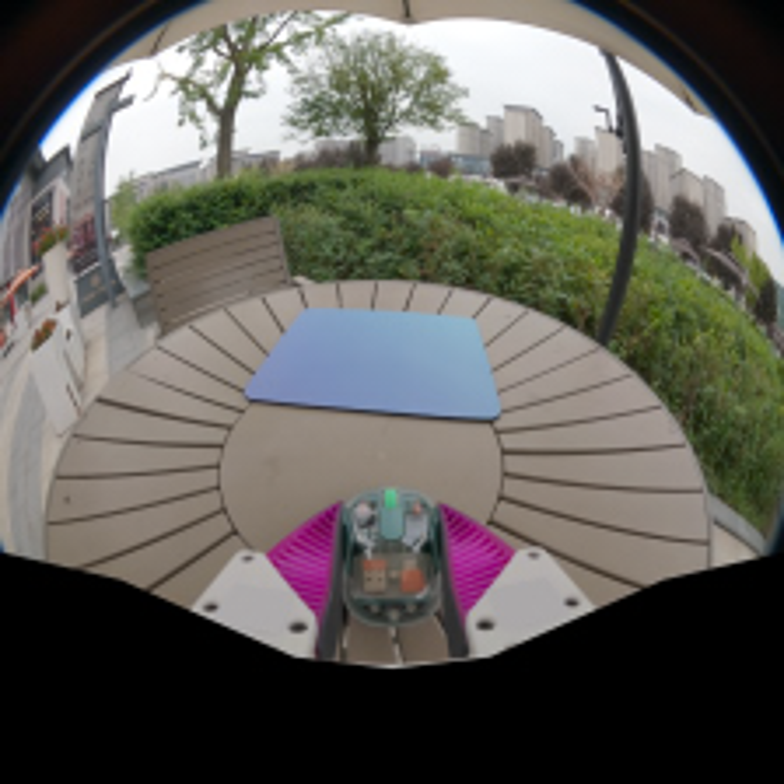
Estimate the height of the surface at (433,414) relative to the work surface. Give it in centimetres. 0.0 cm
